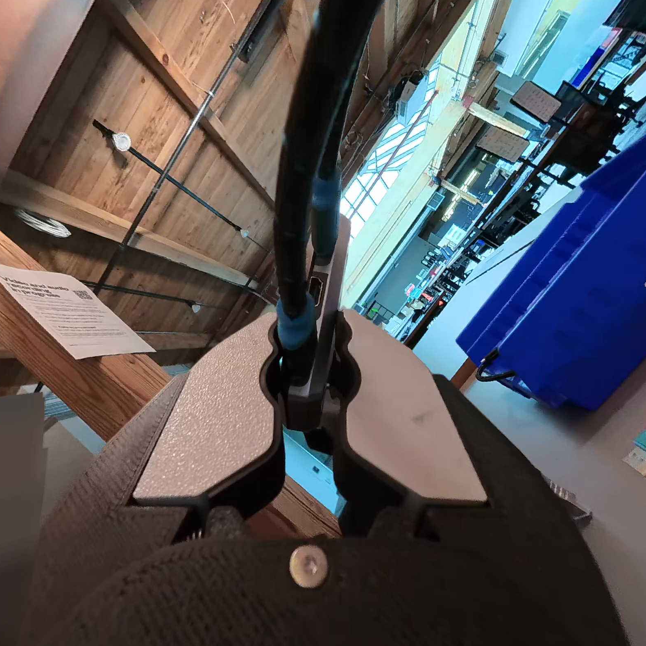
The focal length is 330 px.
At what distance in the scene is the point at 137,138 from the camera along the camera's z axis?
2.722m

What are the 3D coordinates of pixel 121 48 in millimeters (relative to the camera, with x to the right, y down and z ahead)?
(-1376, -1858, 2271)

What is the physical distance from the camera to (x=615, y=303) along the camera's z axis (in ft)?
0.990

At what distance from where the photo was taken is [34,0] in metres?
1.162

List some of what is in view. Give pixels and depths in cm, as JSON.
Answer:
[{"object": "blue bin", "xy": [597, 304], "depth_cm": 30.3}, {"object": "switch", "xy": [331, 326], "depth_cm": 12.6}, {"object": "white table", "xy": [621, 549], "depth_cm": 20.7}]

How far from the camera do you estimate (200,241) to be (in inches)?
165.13

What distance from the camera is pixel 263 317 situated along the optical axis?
0.120 m

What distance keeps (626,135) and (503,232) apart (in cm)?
162.8

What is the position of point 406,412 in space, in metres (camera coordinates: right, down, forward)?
(0.020, 0.022, 0.081)

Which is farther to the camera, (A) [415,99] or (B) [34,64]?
(A) [415,99]

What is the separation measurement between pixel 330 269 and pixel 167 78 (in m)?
3.207

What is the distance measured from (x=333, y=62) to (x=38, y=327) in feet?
3.708

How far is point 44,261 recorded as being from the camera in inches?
103.34

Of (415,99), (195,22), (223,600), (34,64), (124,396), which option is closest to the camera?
(223,600)

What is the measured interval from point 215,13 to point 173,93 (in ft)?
2.214

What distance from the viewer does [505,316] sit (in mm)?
500

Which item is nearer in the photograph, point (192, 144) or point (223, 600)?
point (223, 600)

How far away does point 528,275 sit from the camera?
49.7 centimetres
